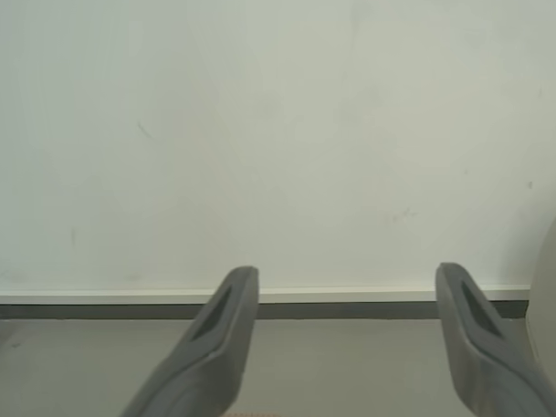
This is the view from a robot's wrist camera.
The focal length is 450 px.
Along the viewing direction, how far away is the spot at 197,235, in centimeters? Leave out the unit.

82.3

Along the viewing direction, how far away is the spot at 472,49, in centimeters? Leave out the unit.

57.4

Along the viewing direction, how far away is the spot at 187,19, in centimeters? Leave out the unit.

66.3

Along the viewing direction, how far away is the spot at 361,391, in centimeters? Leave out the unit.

67.9

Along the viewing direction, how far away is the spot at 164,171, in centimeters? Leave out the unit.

77.8

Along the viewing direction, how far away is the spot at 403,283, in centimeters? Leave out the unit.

75.9

